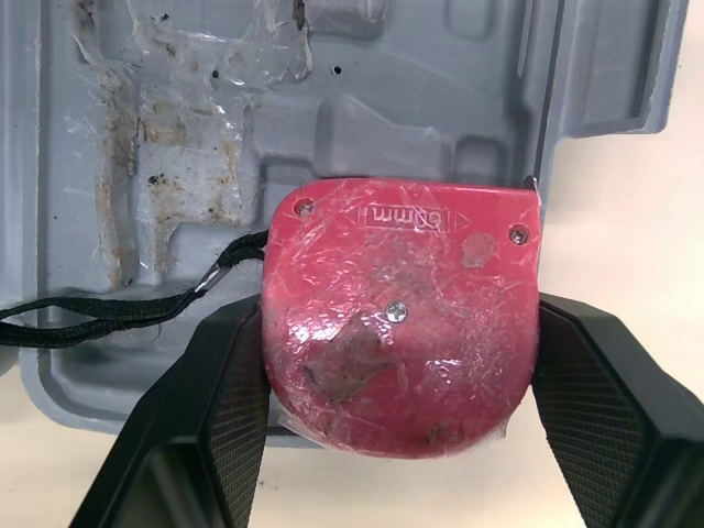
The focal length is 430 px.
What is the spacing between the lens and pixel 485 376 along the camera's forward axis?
82 mm

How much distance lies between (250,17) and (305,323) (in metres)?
0.078

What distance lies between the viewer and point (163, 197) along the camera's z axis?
4.19 inches

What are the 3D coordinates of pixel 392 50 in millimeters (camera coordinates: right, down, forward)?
(9, -55, 110)

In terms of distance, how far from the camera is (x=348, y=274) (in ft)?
0.283

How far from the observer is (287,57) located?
0.352ft

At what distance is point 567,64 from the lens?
3.93 inches

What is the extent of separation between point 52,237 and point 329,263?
0.219ft

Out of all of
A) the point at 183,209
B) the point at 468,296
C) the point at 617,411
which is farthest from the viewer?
the point at 183,209

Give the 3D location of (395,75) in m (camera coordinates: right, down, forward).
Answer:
(0.010, -0.049, 0.111)

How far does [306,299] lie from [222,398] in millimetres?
27

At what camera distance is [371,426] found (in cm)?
8.1

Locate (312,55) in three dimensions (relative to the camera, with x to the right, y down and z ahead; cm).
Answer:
(-1.1, -5.3, 10.8)

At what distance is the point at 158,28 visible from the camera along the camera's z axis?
10.5cm

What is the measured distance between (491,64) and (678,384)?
88 millimetres

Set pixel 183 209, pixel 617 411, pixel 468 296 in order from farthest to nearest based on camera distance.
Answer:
pixel 183 209
pixel 468 296
pixel 617 411

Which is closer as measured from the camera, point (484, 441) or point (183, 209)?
point (484, 441)

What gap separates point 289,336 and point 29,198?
0.225 ft

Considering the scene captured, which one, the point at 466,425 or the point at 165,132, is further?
the point at 165,132

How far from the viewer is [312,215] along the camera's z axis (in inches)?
3.52

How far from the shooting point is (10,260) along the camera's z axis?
98 millimetres
